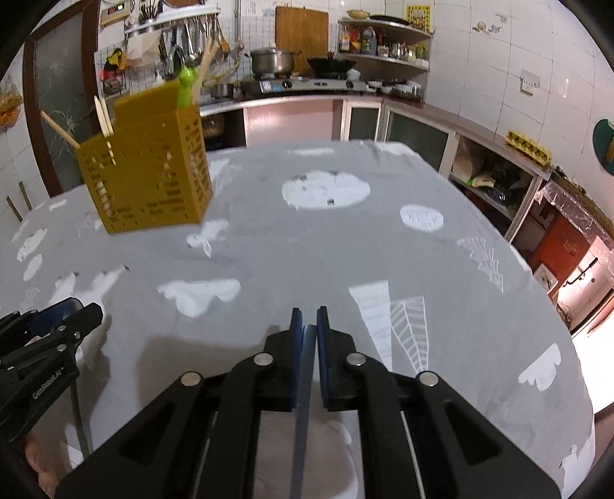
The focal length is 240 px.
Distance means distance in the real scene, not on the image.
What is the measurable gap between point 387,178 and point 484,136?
1.030m

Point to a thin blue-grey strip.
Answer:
(302, 384)

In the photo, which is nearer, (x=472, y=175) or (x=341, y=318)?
(x=341, y=318)

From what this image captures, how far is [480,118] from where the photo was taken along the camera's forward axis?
1.156 m

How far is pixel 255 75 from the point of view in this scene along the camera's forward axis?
104.6 centimetres

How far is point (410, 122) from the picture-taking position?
3.851ft

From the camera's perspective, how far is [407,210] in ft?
0.891

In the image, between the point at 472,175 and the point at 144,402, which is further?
the point at 472,175

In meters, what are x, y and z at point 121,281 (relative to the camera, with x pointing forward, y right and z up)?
(0.183, -0.190, -0.030)

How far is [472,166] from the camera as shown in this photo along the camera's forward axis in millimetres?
1040

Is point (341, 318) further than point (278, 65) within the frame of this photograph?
No

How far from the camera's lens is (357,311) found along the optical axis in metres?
0.173

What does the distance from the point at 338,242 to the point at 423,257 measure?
0.087 m

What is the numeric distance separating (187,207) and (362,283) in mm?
200

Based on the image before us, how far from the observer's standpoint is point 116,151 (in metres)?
0.172

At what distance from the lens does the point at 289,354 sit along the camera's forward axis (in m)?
0.076

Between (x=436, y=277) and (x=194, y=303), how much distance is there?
0.701 feet

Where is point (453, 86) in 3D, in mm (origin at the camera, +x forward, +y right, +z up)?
(1202, 1100, 1256)
